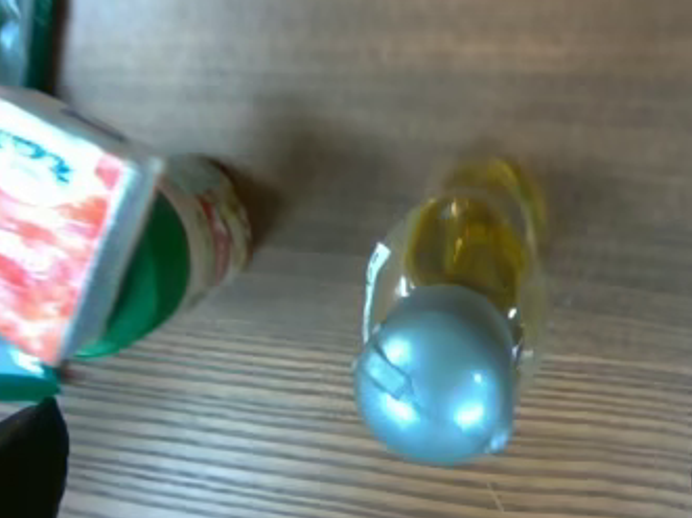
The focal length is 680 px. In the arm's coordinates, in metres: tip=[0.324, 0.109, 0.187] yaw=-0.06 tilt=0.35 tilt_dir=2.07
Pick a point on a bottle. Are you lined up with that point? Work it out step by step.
Bottle: at (454, 305)
Where the gripper would land: (414, 355)
Error right in the picture ≈ 0.007 m
Error up in the picture ≈ 0.007 m
Picture right, in the arm's axes = (cos(yaw), sin(yaw)) = (cos(-0.06), sin(-0.06)) = (0.998, -0.060)
Picture up, in the arm's axes = (-sin(yaw), cos(yaw)) = (0.060, 0.998)
Move = error right × picture right + error up × picture up = 0.007 × (0.998, -0.060) + 0.007 × (0.060, 0.998) = (0.007, 0.007) m
Target = tip + move = (0.324, 0.109) + (0.007, 0.007) = (0.331, 0.116) m
Length of the move = √(0.007² + 0.007²) = 0.010 m
Lined up (within 0.02 m)? 0.010 < 0.02, so yes
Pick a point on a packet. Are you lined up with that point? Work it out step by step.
Packet: at (55, 193)
Where the gripper would land: (414, 355)
Error right in the picture ≈ -0.116 m
Error up in the picture ≈ 0.020 m
Picture right, in the arm's axes = (cos(yaw), sin(yaw)) = (cos(-0.06), sin(-0.06)) = (0.998, -0.060)
Picture up, in the arm's axes = (-sin(yaw), cos(yaw)) = (0.060, 0.998)
Move = error right × picture right + error up × picture up = -0.116 × (0.998, -0.060) + 0.020 × (0.060, 0.998) = (-0.115, 0.027) m
Target = tip + move = (0.324, 0.109) + (-0.115, 0.027) = (0.209, 0.136) m
Length of the move = √((-0.115)² + 0.027²) = 0.118 m
Lined up (within 0.02 m)? 0.118 ≥ 0.02, so no
